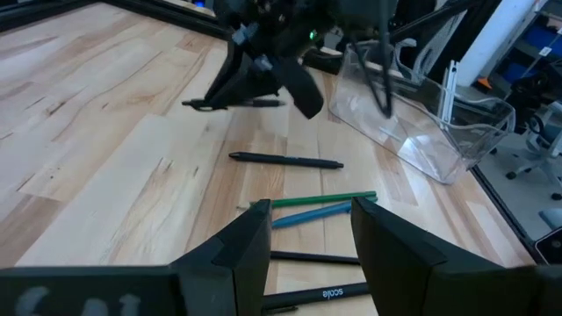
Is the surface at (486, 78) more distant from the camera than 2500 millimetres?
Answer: Yes.
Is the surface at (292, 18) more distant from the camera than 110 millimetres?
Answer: Yes.
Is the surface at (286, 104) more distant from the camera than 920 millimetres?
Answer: No.
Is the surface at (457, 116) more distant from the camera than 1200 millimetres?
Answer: No.
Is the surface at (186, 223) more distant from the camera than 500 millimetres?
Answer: No.
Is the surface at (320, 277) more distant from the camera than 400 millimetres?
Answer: No.
